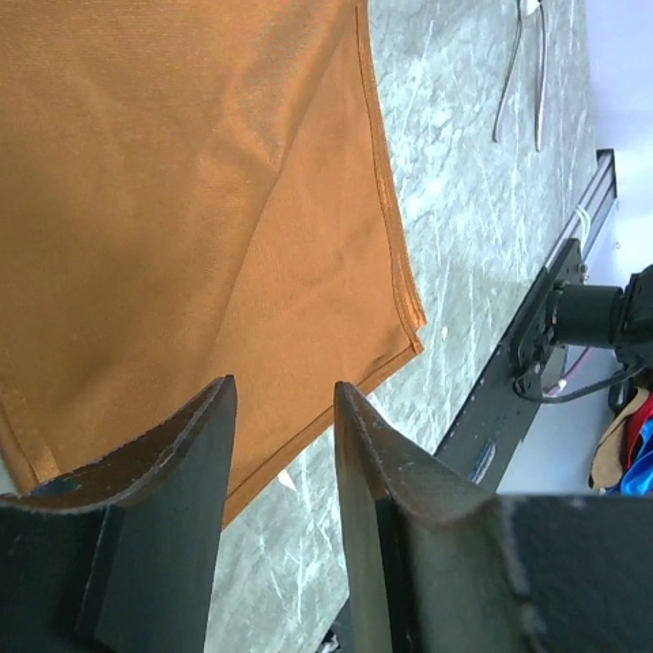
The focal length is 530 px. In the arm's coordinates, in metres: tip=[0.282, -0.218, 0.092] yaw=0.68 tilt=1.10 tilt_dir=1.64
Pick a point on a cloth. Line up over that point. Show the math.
Cloth: pixel (135, 200)
Going straight down, the gripper lands at: (139, 366)
Error right in the image ≈ 0.000 m
Error up in the image ≈ 0.062 m
Image right, in the arm's axes = (cos(yaw), sin(yaw)) = (cos(0.68), sin(0.68)) = (0.778, 0.629)
Image up, in the arm's axes = (-sin(yaw), cos(yaw)) = (-0.629, 0.778)
Move = error right · image right + error up · image up = 0.000 · (0.778, 0.629) + 0.062 · (-0.629, 0.778) = (-0.039, 0.048) m
Goal = tip + move = (0.282, -0.218) + (-0.039, 0.048) = (0.243, -0.170) m
Distance to move = √((-0.039)² + 0.048²) = 0.062 m
Lined up before the move (within 0.02 m)? 0.062 ≥ 0.02, so no
